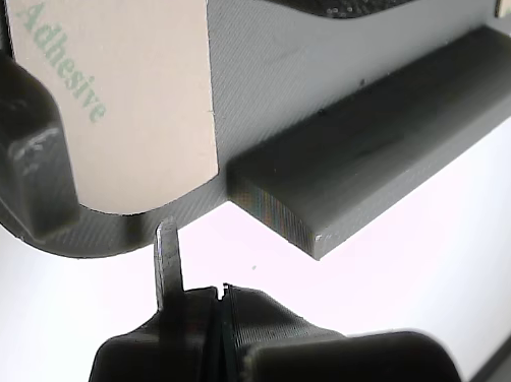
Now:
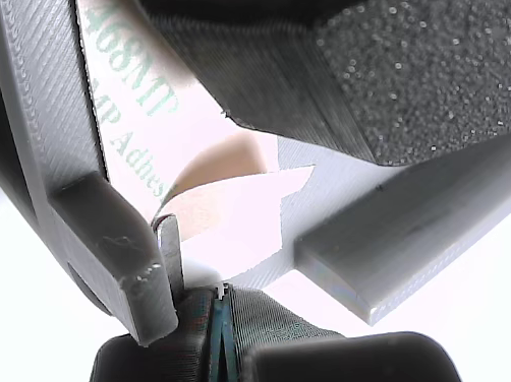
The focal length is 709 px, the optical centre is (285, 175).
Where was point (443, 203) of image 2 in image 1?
[394, 129]
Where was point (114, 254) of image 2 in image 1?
[6, 119]
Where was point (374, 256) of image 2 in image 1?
[317, 180]
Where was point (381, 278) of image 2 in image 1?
[326, 203]
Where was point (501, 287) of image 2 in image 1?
[451, 269]
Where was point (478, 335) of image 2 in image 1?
[429, 321]
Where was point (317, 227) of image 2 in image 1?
[252, 149]
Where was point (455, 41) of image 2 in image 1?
out of view
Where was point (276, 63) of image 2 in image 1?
out of view
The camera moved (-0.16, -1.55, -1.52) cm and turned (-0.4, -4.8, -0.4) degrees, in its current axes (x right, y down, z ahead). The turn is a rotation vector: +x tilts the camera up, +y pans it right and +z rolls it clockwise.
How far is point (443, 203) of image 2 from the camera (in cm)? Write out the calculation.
Same point in image 1: (394, 129)
Lens distortion: small
Corrected for the turn = (394, 129) rotated by (0.4, 4.8, 0.4) degrees = (456, 124)
Parallax in y = 124 - 203 = -79 px
Pixels from centre = 124 - 175 = -51 px
Depth = (focal length * move down - pixels from centre * move ahead) / parallax = (709 * (-1.55) - (-51) * (-1.52)) / (-79) = (-1098.95 - 77.52) / (-79) = -1176.47 / (-79) = 14.9 cm
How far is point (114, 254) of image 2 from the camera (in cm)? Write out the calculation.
Same point in image 1: (6, 119)
Lens distortion: too large to triangulate
Estimated depth ≈ 8.1 cm
